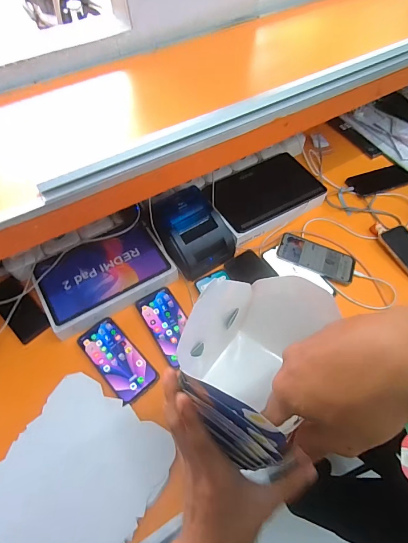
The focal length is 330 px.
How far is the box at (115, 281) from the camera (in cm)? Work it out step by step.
Edge pixels: (44, 312), (161, 248)
Real size across the line of sight: about 28.1 cm
Size in the image = sqrt((161 - 44)^2 + (312 - 248)^2) = 133 px
Depth = focal length * real size / size in the image = 330 * 28.1 / 133 = 69.7 cm
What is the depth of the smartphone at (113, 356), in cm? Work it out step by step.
Edge pixels: (90, 328), (143, 393)
Real size across the line of sight: about 15.8 cm
Size in the image = sqrt((143 - 90)^2 + (393 - 328)^2) = 84 px
Depth = focal length * real size / size in the image = 330 * 15.8 / 84 = 62.1 cm
